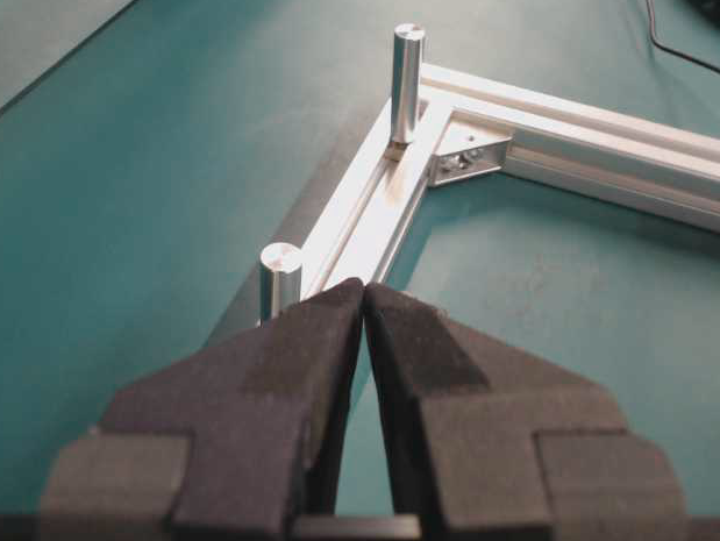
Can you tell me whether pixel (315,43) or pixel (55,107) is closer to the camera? pixel (55,107)
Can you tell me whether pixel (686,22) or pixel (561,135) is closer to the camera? pixel (561,135)
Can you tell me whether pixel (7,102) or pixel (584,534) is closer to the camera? pixel (584,534)
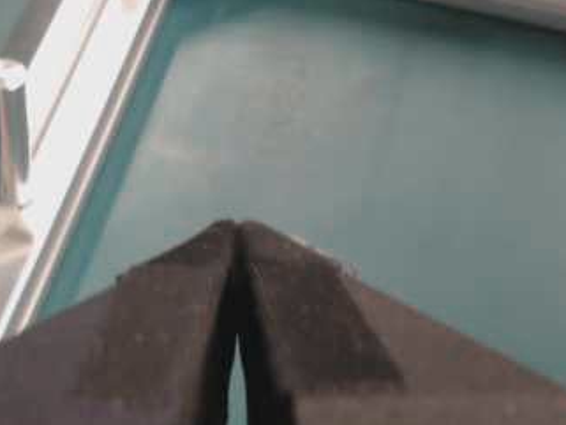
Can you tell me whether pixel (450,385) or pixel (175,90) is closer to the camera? pixel (450,385)
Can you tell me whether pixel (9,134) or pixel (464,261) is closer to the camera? pixel (9,134)
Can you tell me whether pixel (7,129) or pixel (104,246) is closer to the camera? pixel (7,129)
